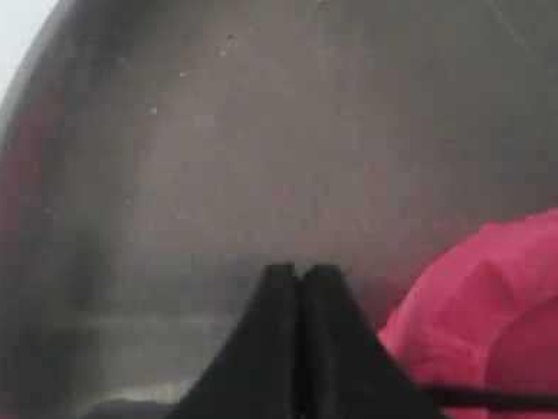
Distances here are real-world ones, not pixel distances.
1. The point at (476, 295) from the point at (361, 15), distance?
approximately 0.069 m
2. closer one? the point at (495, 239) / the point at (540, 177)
the point at (495, 239)
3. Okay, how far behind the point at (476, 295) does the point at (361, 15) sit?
approximately 0.035 m
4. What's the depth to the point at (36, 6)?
approximately 0.160 m
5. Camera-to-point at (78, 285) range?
approximately 0.147 m
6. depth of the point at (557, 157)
approximately 0.153 m
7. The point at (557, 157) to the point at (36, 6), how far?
approximately 0.121 m
